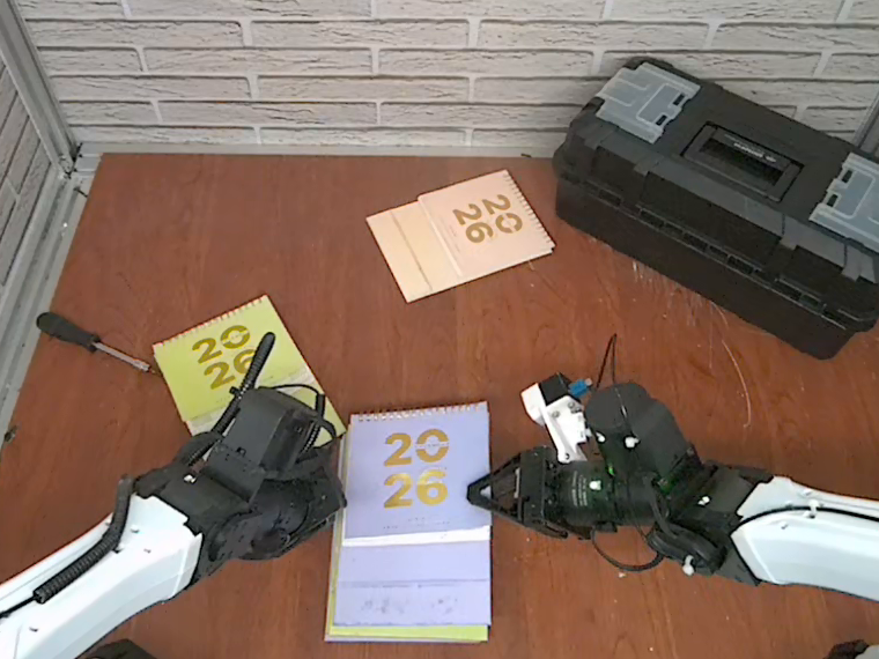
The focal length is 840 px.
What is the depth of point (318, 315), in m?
1.054
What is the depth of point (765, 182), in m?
0.968
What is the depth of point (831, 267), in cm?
91.0
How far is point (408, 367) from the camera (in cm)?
101.5
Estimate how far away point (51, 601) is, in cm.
49.3
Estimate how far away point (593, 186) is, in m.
1.047
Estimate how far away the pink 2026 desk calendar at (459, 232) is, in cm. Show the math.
Edges: (386, 257), (532, 206)
Physical span ≈ 21.5 cm
Apparent span = sqrt((532 - 386)^2 + (257 - 206)^2) = 155 px
Depth = focal length * physical span / apparent span = 840 * 21.5 / 155 = 116.5 cm
